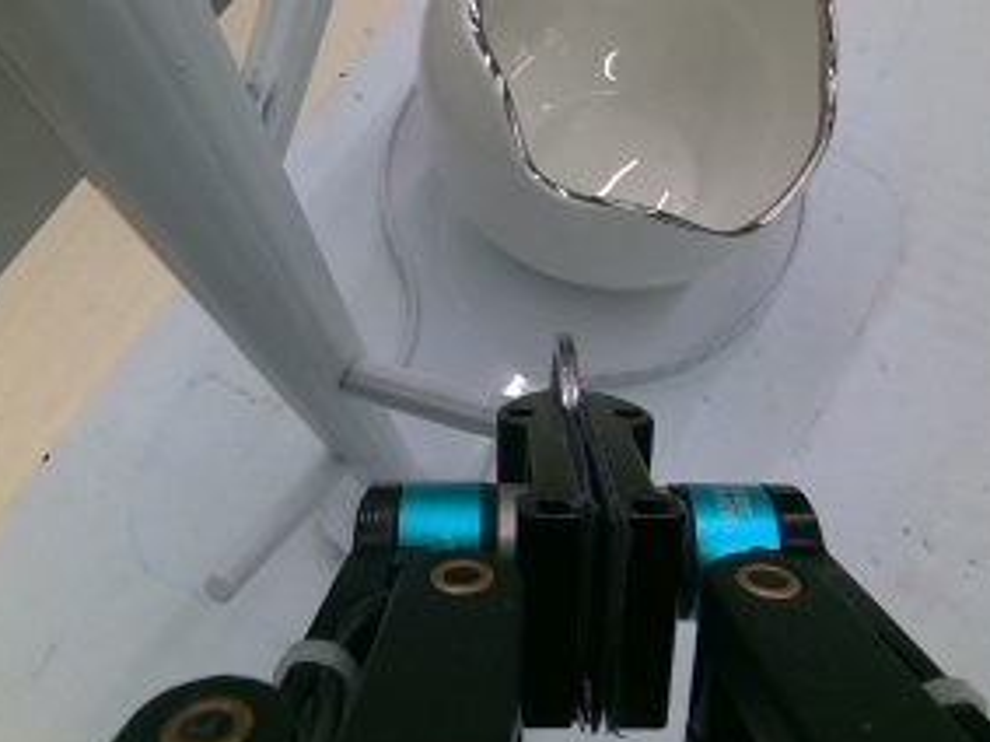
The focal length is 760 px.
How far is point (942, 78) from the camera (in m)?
0.330
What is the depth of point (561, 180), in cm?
30.0
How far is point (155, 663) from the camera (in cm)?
26.5
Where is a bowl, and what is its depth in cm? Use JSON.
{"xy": [631, 113], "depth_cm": 30.0}
